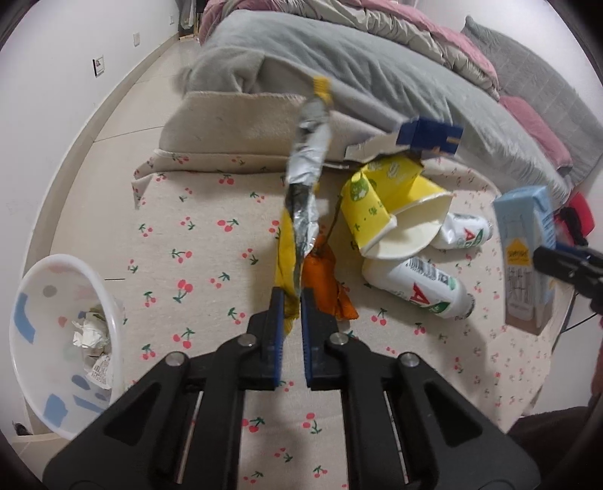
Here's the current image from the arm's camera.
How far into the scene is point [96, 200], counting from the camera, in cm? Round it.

51 cm.

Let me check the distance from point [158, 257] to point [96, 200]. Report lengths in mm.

609 mm.

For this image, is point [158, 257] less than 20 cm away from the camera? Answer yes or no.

Yes.

